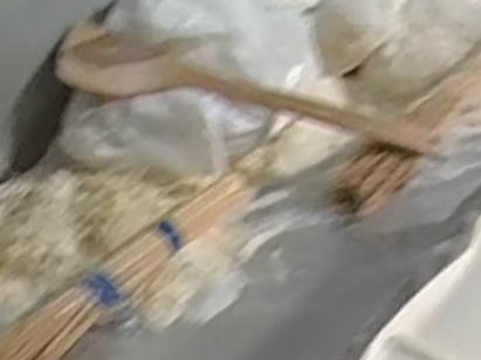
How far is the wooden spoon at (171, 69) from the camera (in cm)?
84.1
